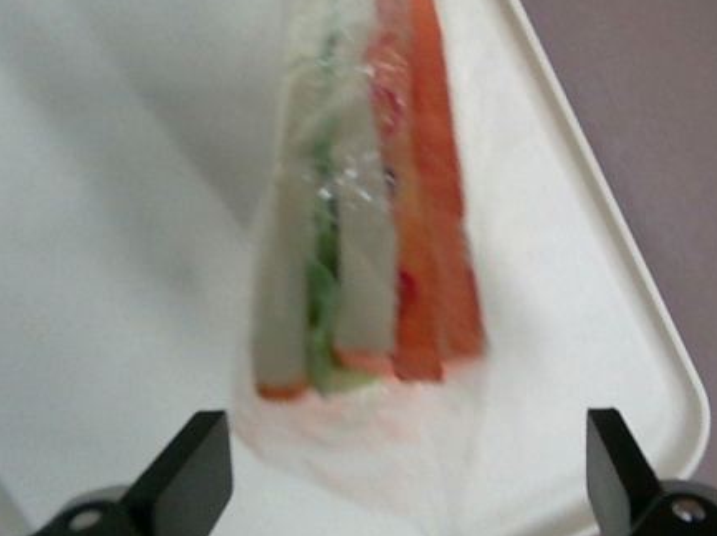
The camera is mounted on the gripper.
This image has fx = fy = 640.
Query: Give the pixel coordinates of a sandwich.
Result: (361, 248)
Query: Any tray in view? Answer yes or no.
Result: Yes
